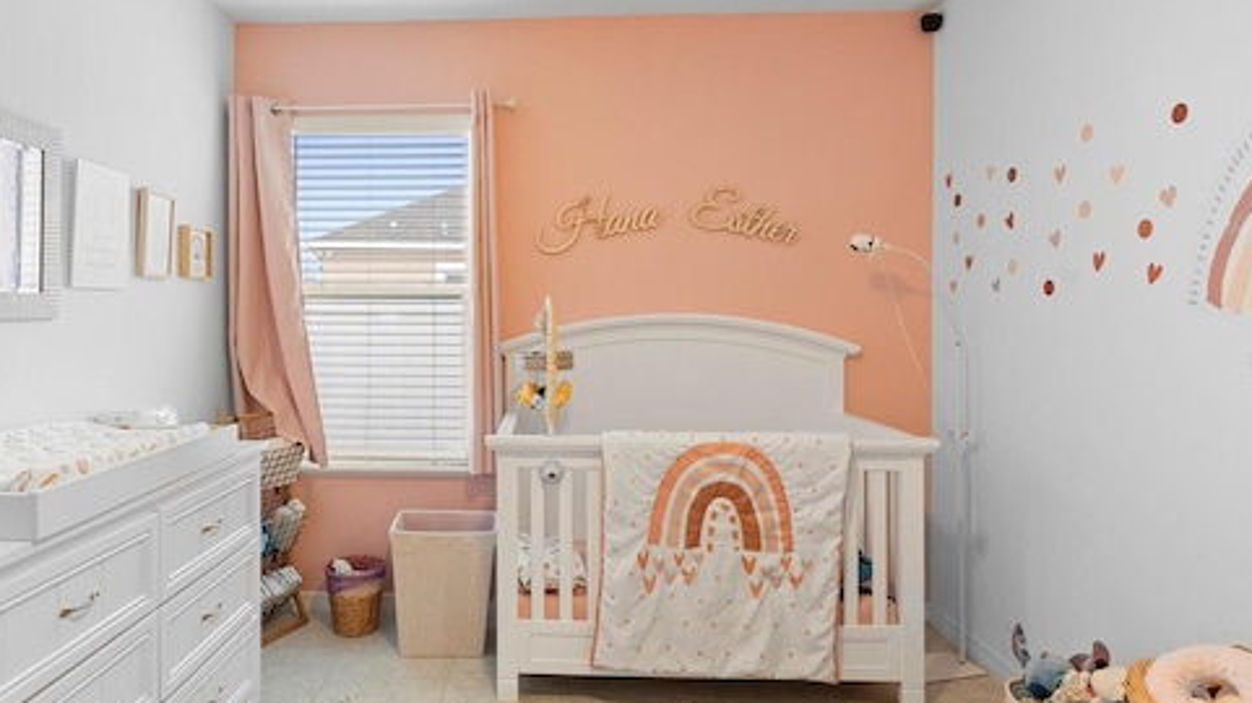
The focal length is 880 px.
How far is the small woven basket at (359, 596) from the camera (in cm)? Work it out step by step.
Edge pixels: (356, 555), (356, 637)
Actual span ~ 30.5 cm
Span in the image = 637 - 555 = 82 px
Depth = focal length * actual span / span in the image = 880 * 30.5 / 82 = 327.3 cm
